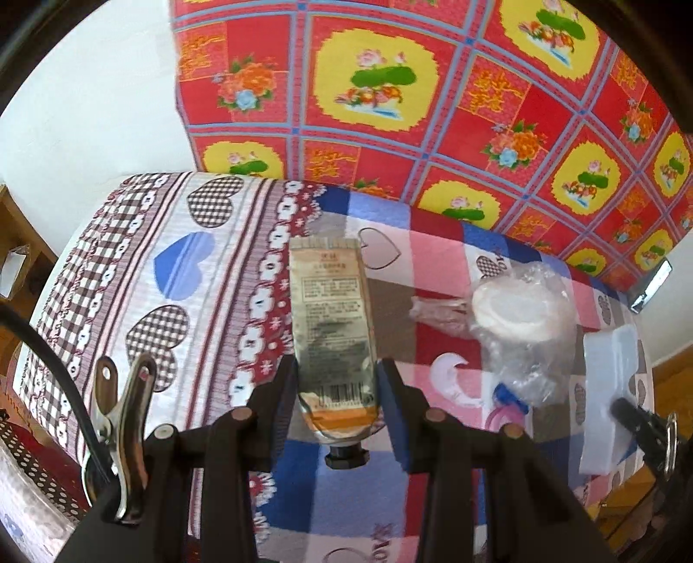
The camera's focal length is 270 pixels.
Query: Distance, the surface at (122, 215) to the surface at (325, 121)? In cm, please. Format: JSON
Result: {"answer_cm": 29.7}
Query: How far from the camera would you say the surface at (122, 215) is? In cm, please. Format: JSON
Result: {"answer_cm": 26.7}
Query: How far is the surface at (400, 171) from me, looking through this camera? In cm, please. Format: JSON
Result: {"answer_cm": 28.9}
Query: Can you tell how far the surface at (458, 224) is from the camera? In cm, please. Format: JSON
Result: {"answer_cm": 32.0}
Query: The surface at (430, 275) is how far from the camera? In cm, please. Format: JSON
Result: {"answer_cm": 27.6}
